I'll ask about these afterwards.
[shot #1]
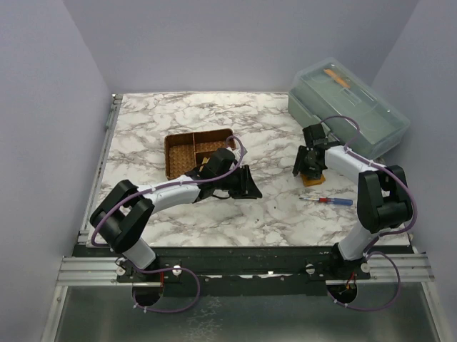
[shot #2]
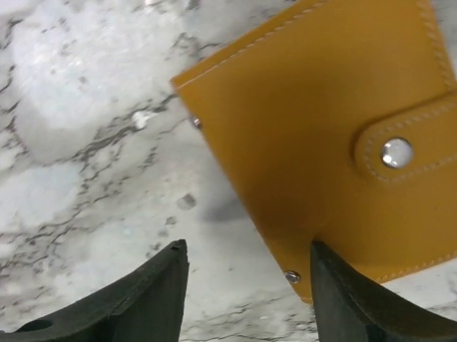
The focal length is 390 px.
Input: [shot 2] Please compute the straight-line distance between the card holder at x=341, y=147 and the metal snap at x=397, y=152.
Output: The metal snap at x=397, y=152 lies at a distance from the card holder at x=341, y=147 of about 0.017 m.
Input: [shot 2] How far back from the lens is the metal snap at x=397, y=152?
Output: The metal snap at x=397, y=152 lies at roughly 0.117 m from the camera.
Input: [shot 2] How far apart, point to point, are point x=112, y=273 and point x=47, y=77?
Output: Measured point to point, point x=112, y=273 and point x=47, y=77 are 0.090 m apart.
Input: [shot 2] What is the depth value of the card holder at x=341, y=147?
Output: Looking through the camera, the card holder at x=341, y=147 is about 0.123 m away.
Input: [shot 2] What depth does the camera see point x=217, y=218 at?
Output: The z-distance from the camera to point x=217, y=218 is 0.163 m.
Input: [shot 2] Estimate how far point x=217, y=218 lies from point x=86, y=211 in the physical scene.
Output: In the real scene, point x=86, y=211 and point x=217, y=218 are separated by 0.058 m, point to point.
